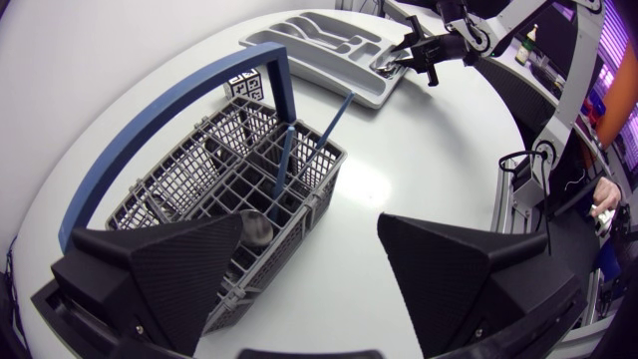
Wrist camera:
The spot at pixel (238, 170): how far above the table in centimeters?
about 12 centimeters

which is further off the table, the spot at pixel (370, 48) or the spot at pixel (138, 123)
the spot at pixel (138, 123)

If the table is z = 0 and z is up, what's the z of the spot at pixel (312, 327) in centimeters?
about 0 centimeters

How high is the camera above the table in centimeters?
about 29 centimeters

